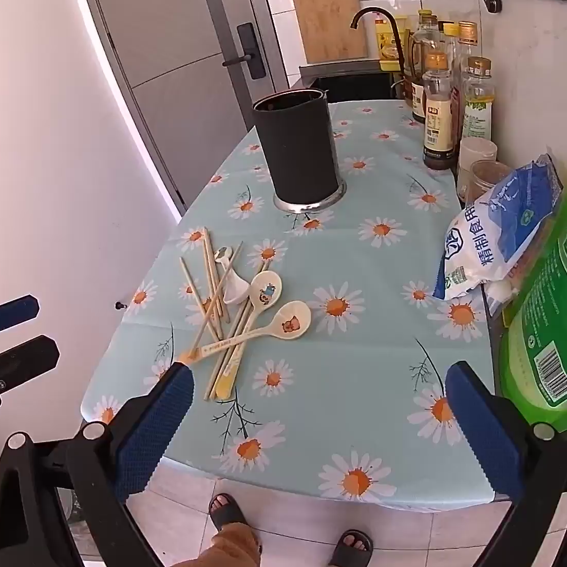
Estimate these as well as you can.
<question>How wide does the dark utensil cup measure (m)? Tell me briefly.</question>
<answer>Looks like 0.098 meters.</answer>
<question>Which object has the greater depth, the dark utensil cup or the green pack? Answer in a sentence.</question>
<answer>That would be the dark utensil cup.</answer>
